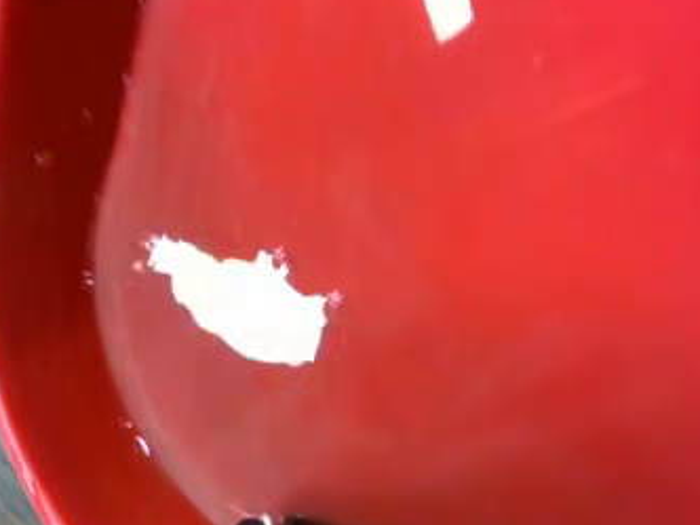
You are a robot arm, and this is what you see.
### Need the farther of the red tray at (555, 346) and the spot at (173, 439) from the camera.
the spot at (173, 439)

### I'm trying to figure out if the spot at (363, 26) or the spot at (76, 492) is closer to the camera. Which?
the spot at (363, 26)

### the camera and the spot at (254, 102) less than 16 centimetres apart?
yes

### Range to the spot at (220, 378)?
around 9.3 centimetres

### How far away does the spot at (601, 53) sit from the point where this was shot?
around 6.4 centimetres

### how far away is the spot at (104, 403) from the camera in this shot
around 10.3 centimetres

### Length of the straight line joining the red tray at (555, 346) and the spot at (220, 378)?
around 4.4 centimetres

